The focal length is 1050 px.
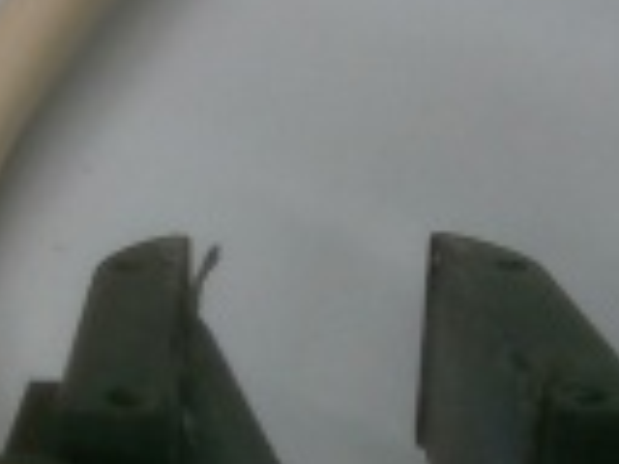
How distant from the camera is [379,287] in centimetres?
15.0

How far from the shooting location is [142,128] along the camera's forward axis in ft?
0.537

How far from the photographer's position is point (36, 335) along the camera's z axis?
0.149m

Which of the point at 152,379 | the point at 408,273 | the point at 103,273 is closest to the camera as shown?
the point at 152,379

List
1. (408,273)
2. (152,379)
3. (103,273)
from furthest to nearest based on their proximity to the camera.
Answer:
(408,273) > (103,273) > (152,379)

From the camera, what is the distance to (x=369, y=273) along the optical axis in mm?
151

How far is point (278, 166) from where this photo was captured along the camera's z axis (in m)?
0.159

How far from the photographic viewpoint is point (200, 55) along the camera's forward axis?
0.169 metres

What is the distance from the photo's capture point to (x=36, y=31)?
0.159 metres

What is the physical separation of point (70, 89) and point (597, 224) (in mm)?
83

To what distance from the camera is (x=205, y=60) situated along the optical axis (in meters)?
0.168

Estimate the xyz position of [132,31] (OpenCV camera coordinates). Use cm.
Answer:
(-2.9, -3.3, 17.2)

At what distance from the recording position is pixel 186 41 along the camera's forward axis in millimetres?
170

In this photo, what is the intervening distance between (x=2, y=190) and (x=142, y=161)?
0.022 meters

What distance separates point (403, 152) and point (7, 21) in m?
0.064

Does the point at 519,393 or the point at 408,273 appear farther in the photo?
the point at 408,273

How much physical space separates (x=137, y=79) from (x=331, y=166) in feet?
0.116

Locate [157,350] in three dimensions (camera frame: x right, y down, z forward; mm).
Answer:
(-13, 10, 85)

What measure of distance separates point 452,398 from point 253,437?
4.8 centimetres

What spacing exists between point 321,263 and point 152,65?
4.5cm

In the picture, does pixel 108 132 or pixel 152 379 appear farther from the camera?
pixel 108 132

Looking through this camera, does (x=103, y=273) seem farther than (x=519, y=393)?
Yes

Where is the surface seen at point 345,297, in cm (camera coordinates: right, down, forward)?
(0.5, 0.9, 14.9)
